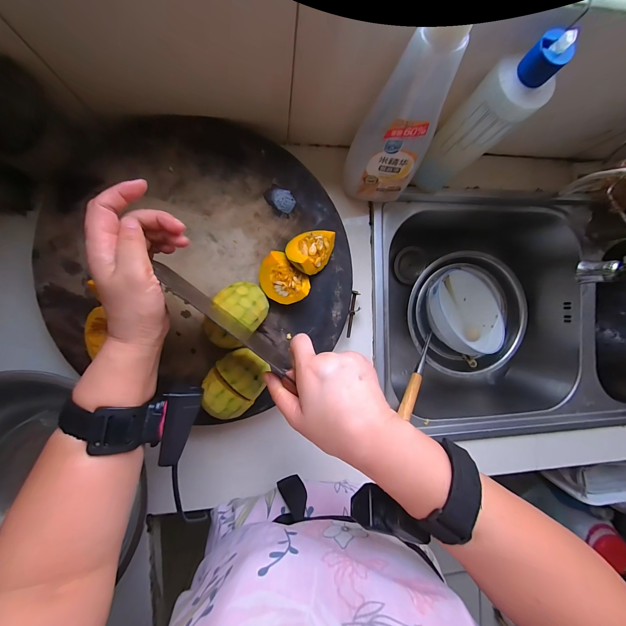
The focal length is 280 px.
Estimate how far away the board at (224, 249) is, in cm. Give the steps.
Endpoints: (31, 253), (351, 253)
Actual size ~ 41.2 cm
Apparent size = 351 - 31 = 320 px
Distance = focal length * actual size / apparent size = 280 * 41.2 / 320 = 36.0 cm
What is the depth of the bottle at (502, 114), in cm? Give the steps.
Endpoints: (413, 180), (575, 47)
Actual size ~ 26.4 cm
Apparent size = sqrt((575 - 413)**2 + (180 - 47)**2) = 210 px
Distance = focal length * actual size / apparent size = 280 * 26.4 / 210 = 35.2 cm
